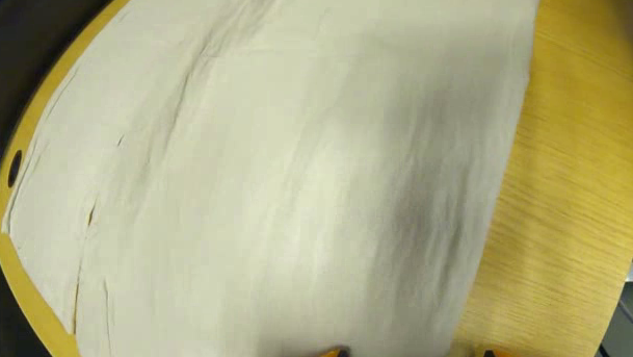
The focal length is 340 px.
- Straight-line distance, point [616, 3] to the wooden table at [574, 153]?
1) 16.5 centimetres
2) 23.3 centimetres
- 1
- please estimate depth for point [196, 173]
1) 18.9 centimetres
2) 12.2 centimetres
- 1
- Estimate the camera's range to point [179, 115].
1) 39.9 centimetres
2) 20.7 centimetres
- 2
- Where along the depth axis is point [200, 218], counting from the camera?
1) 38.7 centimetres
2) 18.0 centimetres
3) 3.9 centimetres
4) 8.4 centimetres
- 2
